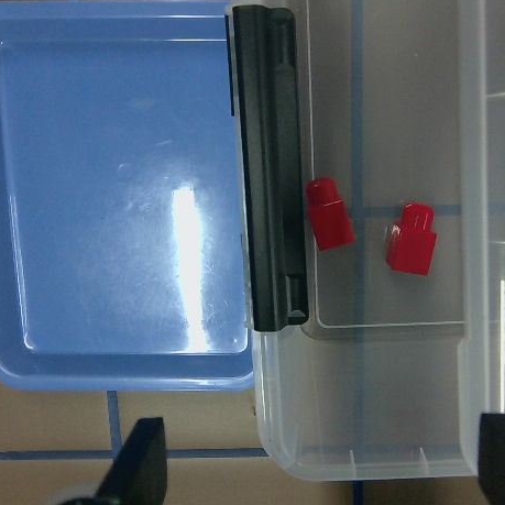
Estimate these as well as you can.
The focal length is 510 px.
How much is the width of the red block at [412, 245]?
(1) 0.017 metres (2) 0.036 metres (3) 0.004 metres (4) 0.008 metres
(2) 0.036 metres
I'd like the real length of the red block at [412, 245], please.
(1) 0.033 metres (2) 0.177 metres (3) 0.058 metres (4) 0.101 metres
(3) 0.058 metres
Looking at this photo, what's the depth of the red block at [412, 245]?
(1) 0.640 metres (2) 0.420 metres
(2) 0.420 metres
